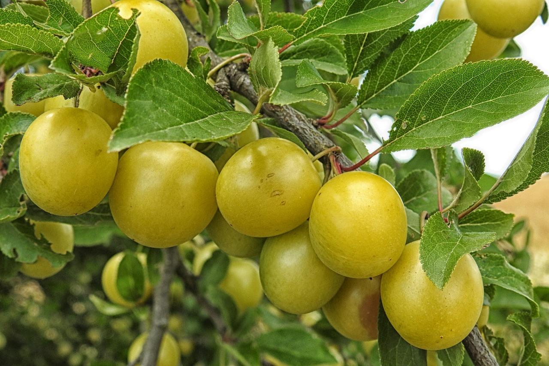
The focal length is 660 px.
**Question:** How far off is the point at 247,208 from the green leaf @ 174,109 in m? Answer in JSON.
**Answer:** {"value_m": 0.046}

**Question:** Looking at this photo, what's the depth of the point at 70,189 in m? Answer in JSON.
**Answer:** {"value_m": 0.220}

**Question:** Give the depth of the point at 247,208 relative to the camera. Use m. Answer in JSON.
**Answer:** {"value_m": 0.228}

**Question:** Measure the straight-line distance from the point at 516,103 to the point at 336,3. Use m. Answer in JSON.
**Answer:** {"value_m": 0.076}

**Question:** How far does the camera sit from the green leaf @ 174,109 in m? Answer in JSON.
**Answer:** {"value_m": 0.202}

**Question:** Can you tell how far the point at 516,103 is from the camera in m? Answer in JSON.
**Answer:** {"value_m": 0.223}

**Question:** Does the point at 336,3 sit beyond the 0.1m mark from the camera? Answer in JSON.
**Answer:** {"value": true}

